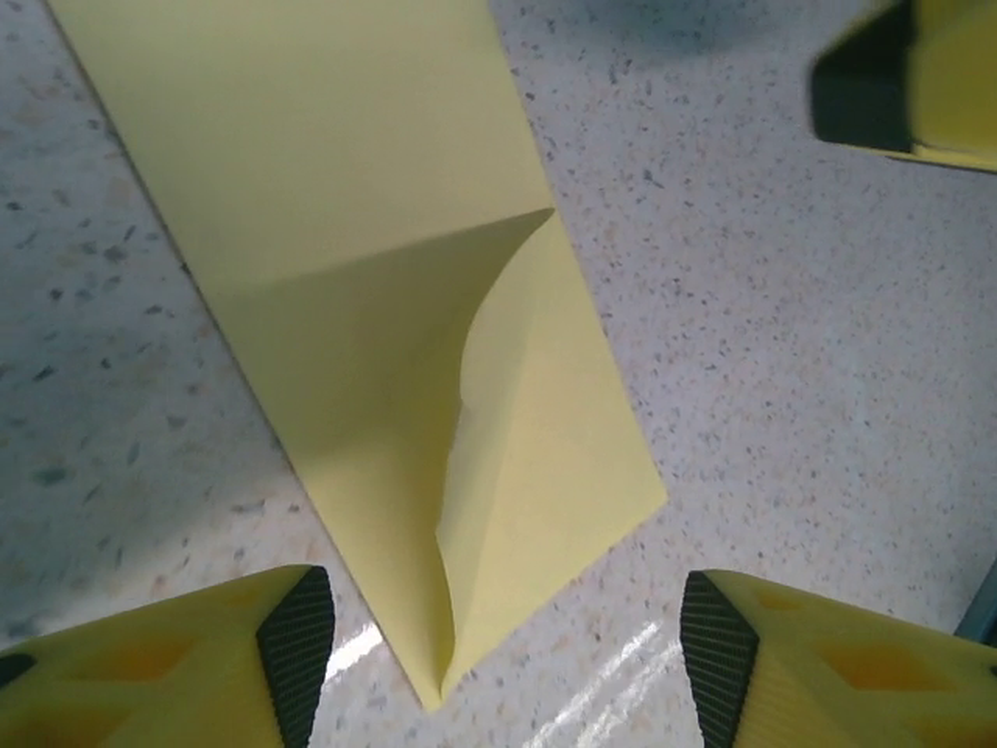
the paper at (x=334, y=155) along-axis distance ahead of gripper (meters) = 0.073
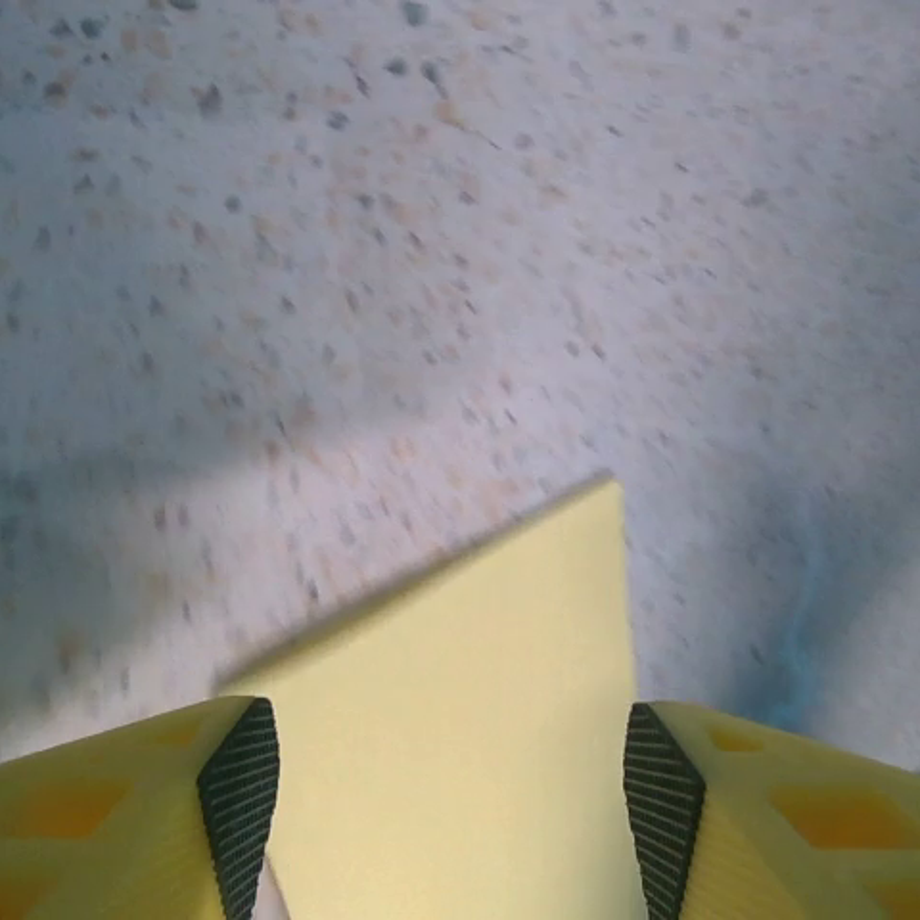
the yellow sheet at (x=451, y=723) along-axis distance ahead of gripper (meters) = 0.039
